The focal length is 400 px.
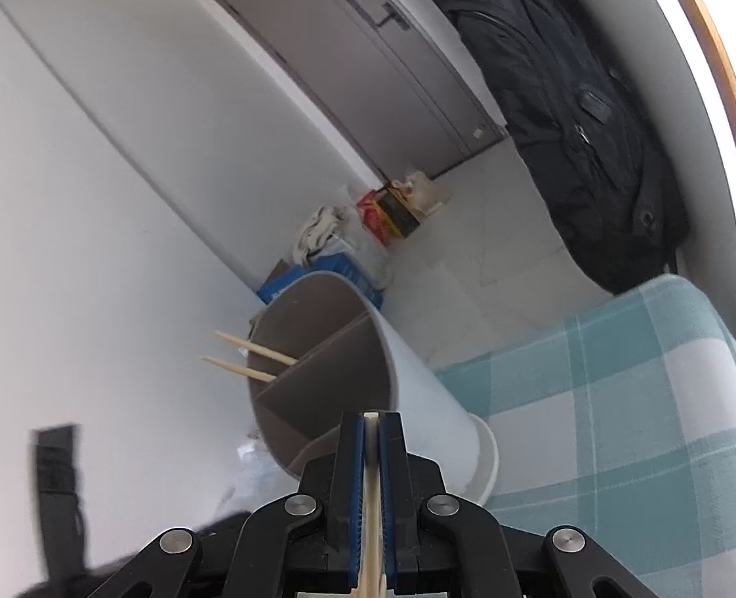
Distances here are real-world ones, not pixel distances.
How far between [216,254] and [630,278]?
4.576 ft

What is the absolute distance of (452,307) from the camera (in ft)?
4.246

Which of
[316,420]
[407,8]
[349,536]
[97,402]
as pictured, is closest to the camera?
[349,536]

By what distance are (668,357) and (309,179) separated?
212.5 cm

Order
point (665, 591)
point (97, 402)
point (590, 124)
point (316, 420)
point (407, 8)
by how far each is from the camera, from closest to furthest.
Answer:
point (665, 591), point (316, 420), point (590, 124), point (97, 402), point (407, 8)

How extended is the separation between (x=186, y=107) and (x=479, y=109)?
5.473 ft

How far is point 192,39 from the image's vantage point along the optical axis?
1.806 metres

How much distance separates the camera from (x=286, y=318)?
0.929 ft

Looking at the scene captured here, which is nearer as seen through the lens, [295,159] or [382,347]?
[382,347]

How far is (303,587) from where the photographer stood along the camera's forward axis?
6.3 centimetres

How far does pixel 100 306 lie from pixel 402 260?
1300 millimetres

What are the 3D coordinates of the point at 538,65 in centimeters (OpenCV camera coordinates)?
(16.0, -22.3, 31.2)

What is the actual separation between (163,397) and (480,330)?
95.4 cm

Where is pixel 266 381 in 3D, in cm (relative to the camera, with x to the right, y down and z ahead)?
(-7.1, 5.8, 27.3)

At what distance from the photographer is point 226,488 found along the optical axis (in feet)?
3.598

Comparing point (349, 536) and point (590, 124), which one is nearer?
point (349, 536)

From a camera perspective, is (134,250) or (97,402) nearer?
(97,402)

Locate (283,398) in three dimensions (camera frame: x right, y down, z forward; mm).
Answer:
(-59, 68, 268)

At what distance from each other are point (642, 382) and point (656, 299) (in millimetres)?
79

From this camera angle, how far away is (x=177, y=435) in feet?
3.467

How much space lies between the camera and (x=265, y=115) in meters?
2.074

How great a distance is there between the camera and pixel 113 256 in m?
1.100

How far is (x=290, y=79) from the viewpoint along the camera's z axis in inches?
90.97
